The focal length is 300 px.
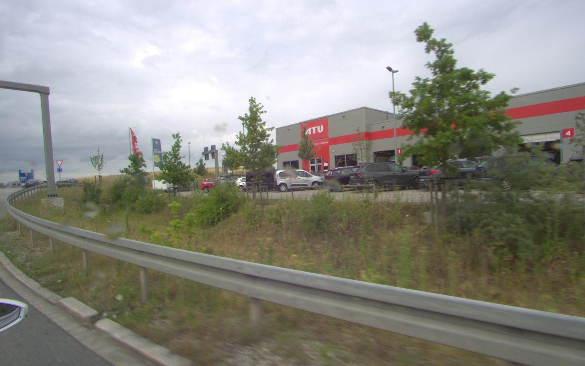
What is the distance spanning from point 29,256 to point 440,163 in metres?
10.7

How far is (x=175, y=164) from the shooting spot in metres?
22.7

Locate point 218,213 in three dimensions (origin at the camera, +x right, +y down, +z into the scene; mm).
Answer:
(-4273, 1375, 17196)

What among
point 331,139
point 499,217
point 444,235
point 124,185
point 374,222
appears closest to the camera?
point 499,217

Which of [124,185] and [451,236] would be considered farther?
[124,185]

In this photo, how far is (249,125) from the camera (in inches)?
619

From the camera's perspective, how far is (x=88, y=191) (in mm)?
29308

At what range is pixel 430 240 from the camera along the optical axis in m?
8.71

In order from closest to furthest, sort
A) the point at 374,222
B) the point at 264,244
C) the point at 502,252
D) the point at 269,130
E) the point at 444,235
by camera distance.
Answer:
the point at 502,252 < the point at 444,235 < the point at 374,222 < the point at 264,244 < the point at 269,130

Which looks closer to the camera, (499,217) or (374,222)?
(499,217)

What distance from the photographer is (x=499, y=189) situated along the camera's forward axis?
7.37 metres

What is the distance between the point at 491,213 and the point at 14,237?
1337 centimetres

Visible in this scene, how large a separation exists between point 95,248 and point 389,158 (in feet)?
126

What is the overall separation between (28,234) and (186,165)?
51.2 feet

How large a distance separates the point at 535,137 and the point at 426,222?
80.8 ft

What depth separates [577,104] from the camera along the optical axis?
960 inches

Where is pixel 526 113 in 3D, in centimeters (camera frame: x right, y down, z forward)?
(2094, -647, 2684)

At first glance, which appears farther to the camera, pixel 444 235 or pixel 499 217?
pixel 444 235

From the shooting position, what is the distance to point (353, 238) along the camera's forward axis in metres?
10.6

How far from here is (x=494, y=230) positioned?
733 cm

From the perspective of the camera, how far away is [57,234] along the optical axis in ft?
18.9

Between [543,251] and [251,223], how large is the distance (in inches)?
432

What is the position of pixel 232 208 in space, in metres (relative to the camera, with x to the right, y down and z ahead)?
(-3.49, 1.09, 17.20)
